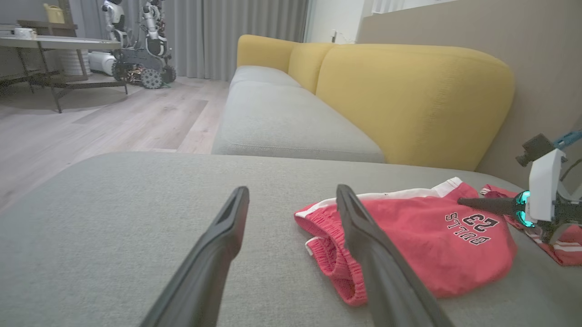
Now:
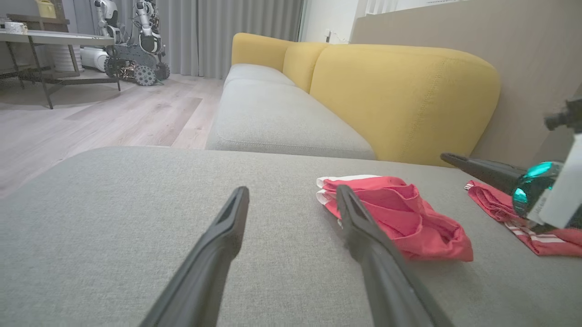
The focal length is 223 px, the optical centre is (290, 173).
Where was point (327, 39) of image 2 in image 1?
[333, 39]
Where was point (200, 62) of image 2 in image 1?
[206, 64]
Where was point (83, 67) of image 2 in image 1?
[91, 71]
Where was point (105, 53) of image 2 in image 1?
[113, 57]
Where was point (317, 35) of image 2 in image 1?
[322, 35]
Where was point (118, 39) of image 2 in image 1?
[125, 43]
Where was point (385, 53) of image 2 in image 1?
[394, 52]
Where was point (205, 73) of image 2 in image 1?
[211, 76]
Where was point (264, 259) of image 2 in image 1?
[273, 273]
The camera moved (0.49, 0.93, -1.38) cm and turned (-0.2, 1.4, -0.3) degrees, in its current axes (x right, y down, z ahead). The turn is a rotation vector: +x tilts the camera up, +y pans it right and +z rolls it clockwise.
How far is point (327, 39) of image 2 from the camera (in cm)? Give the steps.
Same point in image 1: (333, 39)
Lens distortion: small
Without the rotation = (333, 39) rotated by (0.2, -1.4, 0.3) degrees = (328, 39)
Shift in x = 328 - 327 = 1 px, too small to triangulate
Depth ≈ 218.4 cm
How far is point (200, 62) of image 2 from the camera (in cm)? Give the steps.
Same point in image 1: (206, 64)
Lens distortion: small
Without the rotation = (206, 64) rotated by (0.2, -1.4, 0.3) degrees = (200, 62)
Shift in x = 200 - 200 = 0 px, too small to triangulate
Depth ≈ 327.4 cm
